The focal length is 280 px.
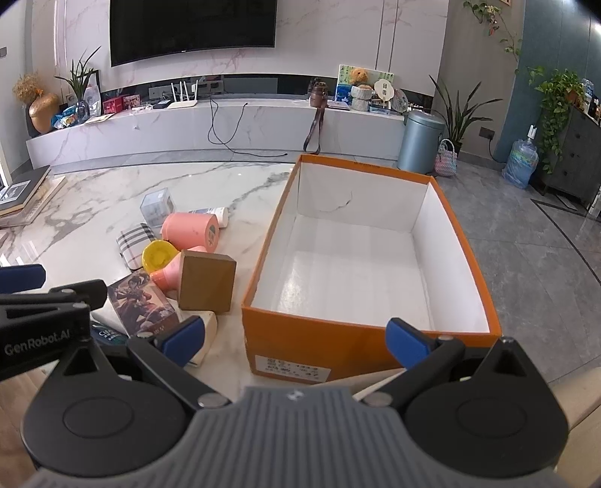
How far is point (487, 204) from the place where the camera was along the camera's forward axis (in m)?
1.530

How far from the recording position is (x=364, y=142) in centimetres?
174.8

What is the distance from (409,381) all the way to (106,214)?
591 millimetres

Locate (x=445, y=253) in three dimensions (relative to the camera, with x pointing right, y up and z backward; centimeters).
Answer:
(19.1, -0.1, -32.6)

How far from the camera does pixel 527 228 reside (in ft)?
4.461

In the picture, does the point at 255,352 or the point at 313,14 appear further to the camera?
the point at 313,14

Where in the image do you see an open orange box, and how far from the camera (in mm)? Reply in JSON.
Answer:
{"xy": [286, 330], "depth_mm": 203}

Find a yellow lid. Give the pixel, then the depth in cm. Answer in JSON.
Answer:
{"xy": [158, 255], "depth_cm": 35.0}

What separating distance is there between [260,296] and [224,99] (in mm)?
1856

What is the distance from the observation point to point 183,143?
1706 millimetres

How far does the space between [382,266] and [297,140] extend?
60.72 inches

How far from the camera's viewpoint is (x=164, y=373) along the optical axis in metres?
0.066

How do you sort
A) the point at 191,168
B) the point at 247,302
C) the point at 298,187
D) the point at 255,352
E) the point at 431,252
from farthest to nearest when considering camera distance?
the point at 191,168 → the point at 298,187 → the point at 431,252 → the point at 255,352 → the point at 247,302

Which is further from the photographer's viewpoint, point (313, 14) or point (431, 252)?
point (313, 14)

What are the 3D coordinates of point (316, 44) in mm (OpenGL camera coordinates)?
(133, 1389, -1507)

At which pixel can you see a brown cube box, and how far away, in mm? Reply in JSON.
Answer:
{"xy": [205, 282], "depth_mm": 291}

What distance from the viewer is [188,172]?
60.9cm

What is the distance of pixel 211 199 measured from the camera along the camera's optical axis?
0.523 m

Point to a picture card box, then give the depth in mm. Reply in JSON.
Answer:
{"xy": [141, 304], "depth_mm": 261}

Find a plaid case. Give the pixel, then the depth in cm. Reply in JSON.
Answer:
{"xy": [133, 244], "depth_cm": 37.7}

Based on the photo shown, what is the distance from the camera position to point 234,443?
4.1cm

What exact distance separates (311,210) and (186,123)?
1.567 m

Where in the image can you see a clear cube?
(158, 207)
